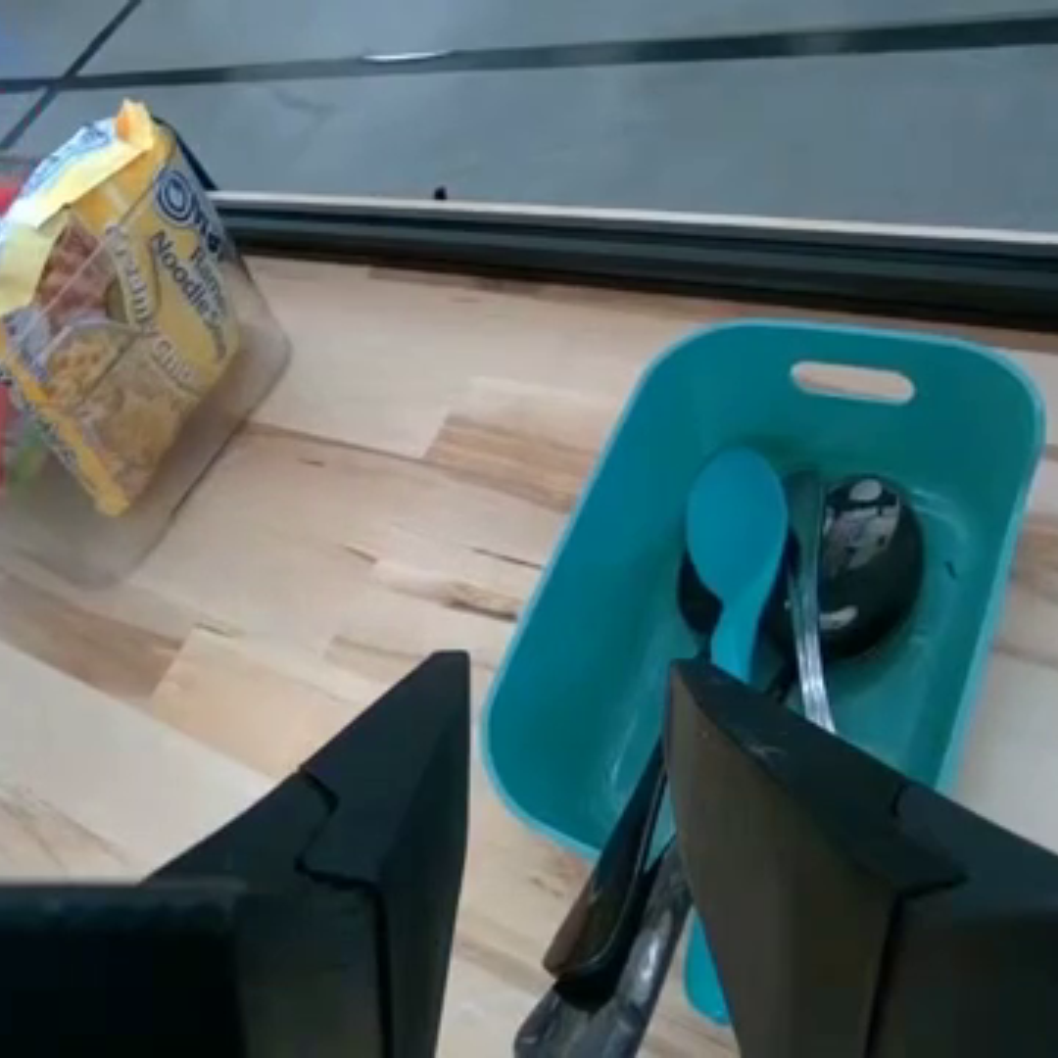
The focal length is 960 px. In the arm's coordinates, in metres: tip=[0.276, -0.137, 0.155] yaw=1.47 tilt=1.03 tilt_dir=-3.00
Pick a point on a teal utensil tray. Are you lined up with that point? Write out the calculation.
Teal utensil tray: at (947, 439)
Going straight down, the gripper lands at: (776, 979)
Offset right in the picture ≈ 0.073 m
Offset up in the picture ≈ 0.128 m
Picture right, in the arm's axes = (cos(yaw), sin(yaw)) = (cos(1.47), sin(1.47)) = (0.101, 0.995)
Picture up, in the arm's axes = (-sin(yaw), cos(yaw)) = (-0.995, 0.101)
Move = offset right × picture right + offset up × picture up = 0.073 × (0.101, 0.995) + 0.128 × (-0.995, 0.101) = (-0.120, 0.086) m
Target = tip + move = (0.276, -0.137) + (-0.120, 0.086) = (0.156, -0.051) m
Distance to move = √((-0.120)² + 0.086²) = 0.148 m
Lined up (within 0.02 m)? 0.148 ≥ 0.02, so no
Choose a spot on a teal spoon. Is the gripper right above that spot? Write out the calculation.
Teal spoon: at (739, 504)
Going straight down, the gripper lands at: (776, 979)
Offset right in the picture ≈ 0.014 m (measured in the arm's xy plane; from this camera angle, the point appears left of the landing spot)
Offset up in the picture ≈ 0.126 m
Picture right, in the arm's axes = (cos(yaw), sin(yaw)) = (cos(1.47), sin(1.47)) = (0.101, 0.995)
Picture up, in the arm's axes = (-sin(yaw), cos(yaw)) = (-0.995, 0.101)
Move = offset right × picture right + offset up × picture up = 0.014 × (0.101, 0.995) + 0.126 × (-0.995, 0.101) = (-0.124, 0.027) m
Target = tip + move = (0.276, -0.137) + (-0.124, 0.027) = (0.152, -0.110) m
Distance to move = √((-0.124)² + 0.027²) = 0.127 m
Lined up (within 0.02 m)? 0.127 ≥ 0.02, so no
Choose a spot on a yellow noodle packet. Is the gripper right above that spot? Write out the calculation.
Yellow noodle packet: at (101, 321)
Going straight down, the gripper lands at: (776, 979)
Offset right in the picture ≈ -0.191 m
Offset up in the picture ≈ 0.218 m
Picture right, in the arm's axes = (cos(yaw), sin(yaw)) = (cos(1.47), sin(1.47)) = (0.101, 0.995)
Picture up, in the arm's axes = (-sin(yaw), cos(yaw)) = (-0.995, 0.101)
Move = offset right × picture right + offset up × picture up = -0.191 × (0.101, 0.995) + 0.218 × (-0.995, 0.101) = (-0.236, -0.168) m
Target = tip + move = (0.276, -0.137) + (-0.236, -0.168) = (0.040, -0.305) m
Distance to move = √((-0.236)² + (-0.168)²) = 0.290 m
Lined up (within 0.02 m)? 0.290 ≥ 0.02, so no
